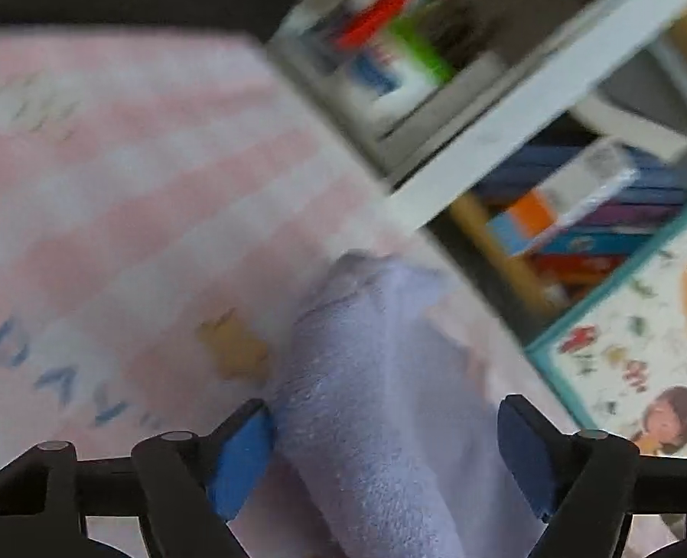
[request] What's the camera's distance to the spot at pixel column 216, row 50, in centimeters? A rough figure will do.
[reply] 39 centimeters.
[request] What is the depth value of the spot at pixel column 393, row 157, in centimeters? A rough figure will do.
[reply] 57 centimeters.
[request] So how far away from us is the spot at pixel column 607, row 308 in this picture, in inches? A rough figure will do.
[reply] 20 inches.
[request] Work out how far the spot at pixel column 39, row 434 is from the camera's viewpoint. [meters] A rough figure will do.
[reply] 0.14 meters.
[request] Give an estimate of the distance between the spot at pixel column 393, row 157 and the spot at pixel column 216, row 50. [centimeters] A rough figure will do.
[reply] 24 centimeters.
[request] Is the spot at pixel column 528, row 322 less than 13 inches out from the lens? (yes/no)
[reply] No.
